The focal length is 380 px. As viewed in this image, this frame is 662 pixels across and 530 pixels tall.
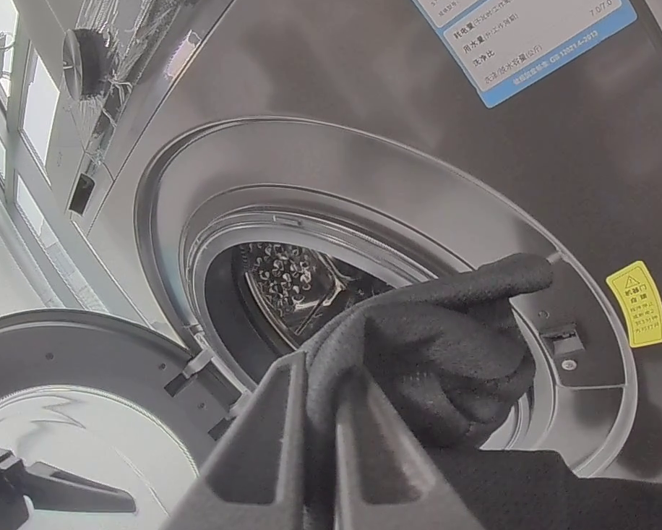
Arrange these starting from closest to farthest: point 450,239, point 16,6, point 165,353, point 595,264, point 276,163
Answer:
1. point 595,264
2. point 450,239
3. point 276,163
4. point 165,353
5. point 16,6

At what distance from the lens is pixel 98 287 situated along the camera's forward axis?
230.9 cm

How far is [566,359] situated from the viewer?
20.3 cm

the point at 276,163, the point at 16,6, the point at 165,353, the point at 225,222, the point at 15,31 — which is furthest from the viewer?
the point at 15,31

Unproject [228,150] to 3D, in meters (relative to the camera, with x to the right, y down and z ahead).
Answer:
(-0.066, -0.071, 0.225)

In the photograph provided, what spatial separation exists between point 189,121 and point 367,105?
12.8 cm

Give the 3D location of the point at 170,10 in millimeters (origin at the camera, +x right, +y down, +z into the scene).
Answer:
(-91, -137, 165)

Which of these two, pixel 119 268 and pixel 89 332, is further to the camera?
pixel 119 268

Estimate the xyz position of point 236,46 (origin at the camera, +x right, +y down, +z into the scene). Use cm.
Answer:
(-4.9, -11.1, 16.7)

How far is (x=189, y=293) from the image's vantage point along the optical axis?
1.242ft

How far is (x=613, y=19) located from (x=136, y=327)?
0.49 meters

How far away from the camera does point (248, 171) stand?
232 millimetres

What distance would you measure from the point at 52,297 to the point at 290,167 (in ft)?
13.07

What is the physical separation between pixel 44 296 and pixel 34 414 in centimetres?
368.2

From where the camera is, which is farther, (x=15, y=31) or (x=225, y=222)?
(x=15, y=31)

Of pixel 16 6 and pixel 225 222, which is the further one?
pixel 16 6

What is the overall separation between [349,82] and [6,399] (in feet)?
1.59

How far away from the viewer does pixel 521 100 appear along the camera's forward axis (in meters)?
0.12

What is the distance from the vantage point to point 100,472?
36.3cm

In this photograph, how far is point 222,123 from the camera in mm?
209

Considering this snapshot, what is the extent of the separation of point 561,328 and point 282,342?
0.35 metres

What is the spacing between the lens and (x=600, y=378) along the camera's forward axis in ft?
0.65

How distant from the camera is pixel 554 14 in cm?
9.9
